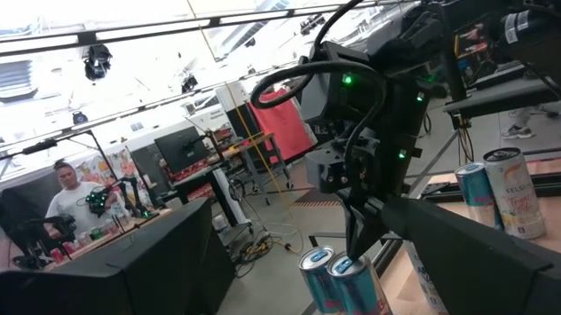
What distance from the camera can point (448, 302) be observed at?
83mm

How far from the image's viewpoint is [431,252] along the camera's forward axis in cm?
9.0

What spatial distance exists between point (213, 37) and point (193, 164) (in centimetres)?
279.0

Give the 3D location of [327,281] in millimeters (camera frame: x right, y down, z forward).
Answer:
(59, 156, 356)

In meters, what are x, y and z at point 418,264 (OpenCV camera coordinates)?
(0.206, 0.160, 0.422)

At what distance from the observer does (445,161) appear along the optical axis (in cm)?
312.6

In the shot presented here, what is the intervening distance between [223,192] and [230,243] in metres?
0.649

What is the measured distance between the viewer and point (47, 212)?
8.664ft

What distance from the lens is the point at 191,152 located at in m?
3.403

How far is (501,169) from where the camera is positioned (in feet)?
1.559

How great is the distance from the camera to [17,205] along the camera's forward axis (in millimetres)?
2611

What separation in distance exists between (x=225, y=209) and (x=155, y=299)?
375.2cm

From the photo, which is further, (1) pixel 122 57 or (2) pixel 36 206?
(1) pixel 122 57

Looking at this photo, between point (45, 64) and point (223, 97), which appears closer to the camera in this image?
point (45, 64)

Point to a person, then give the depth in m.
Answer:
(64, 198), 2.648 m

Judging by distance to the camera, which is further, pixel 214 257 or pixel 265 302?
pixel 214 257

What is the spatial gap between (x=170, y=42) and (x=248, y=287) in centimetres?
413.0

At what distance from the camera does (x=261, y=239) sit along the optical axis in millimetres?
3253
